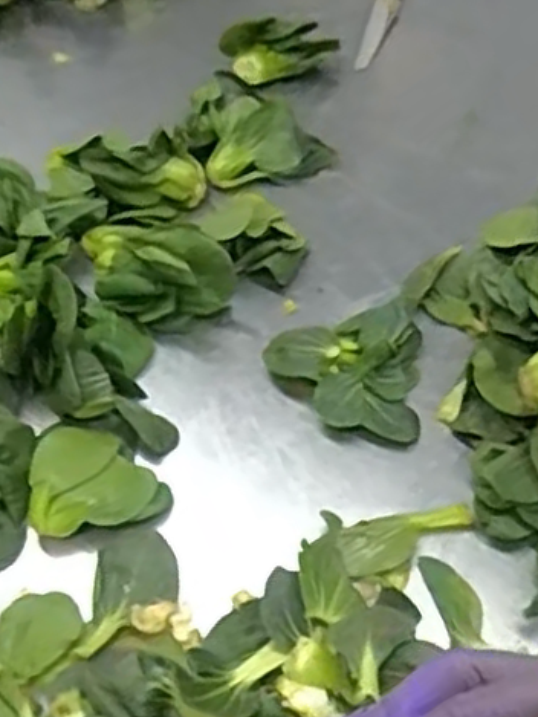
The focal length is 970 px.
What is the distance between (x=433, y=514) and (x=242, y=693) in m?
0.181

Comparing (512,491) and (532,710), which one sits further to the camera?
(512,491)

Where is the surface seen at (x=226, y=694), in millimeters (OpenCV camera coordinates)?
(-25, 201, 565)

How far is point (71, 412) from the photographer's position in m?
0.711

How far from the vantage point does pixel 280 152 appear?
87.1cm

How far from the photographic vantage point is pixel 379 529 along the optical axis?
0.650 metres

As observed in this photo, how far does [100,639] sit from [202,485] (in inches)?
5.47

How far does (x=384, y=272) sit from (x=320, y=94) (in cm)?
25.0

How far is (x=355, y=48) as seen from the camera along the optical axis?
0.985 meters

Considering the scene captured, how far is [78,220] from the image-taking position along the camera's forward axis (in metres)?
0.803

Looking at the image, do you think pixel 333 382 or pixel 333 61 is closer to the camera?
pixel 333 382

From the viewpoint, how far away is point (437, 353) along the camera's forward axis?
74.7 cm

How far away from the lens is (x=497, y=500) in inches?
25.27

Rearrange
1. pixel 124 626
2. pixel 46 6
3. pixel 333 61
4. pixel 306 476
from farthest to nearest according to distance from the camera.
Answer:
pixel 46 6
pixel 333 61
pixel 306 476
pixel 124 626

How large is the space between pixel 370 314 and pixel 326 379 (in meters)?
0.073

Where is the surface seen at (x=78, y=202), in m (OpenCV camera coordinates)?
(-0.158, -0.128, 0.822)

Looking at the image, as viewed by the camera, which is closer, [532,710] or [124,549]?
[532,710]

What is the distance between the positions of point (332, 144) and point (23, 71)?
0.345 meters

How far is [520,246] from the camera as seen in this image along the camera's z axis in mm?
632

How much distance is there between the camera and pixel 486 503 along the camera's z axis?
0.654m

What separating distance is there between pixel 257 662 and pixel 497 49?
0.653 metres

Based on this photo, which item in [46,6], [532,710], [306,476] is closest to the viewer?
[532,710]

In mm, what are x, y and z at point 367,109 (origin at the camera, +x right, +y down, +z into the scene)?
(94, -236, 952)
